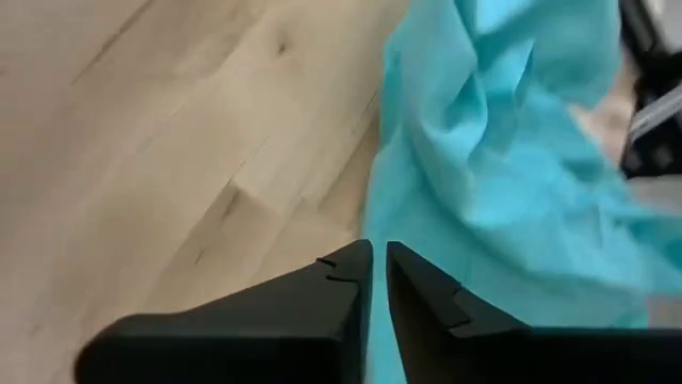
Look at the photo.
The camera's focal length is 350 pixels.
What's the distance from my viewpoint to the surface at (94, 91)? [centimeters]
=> ~17.1 centimeters
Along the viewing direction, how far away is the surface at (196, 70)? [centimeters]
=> ~19.6 centimeters
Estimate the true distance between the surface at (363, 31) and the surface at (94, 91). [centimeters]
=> ~18.1 centimeters
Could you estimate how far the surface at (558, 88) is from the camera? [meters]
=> ~0.273 meters
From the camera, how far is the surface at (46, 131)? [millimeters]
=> ~161 millimeters
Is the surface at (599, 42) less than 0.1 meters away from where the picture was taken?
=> No
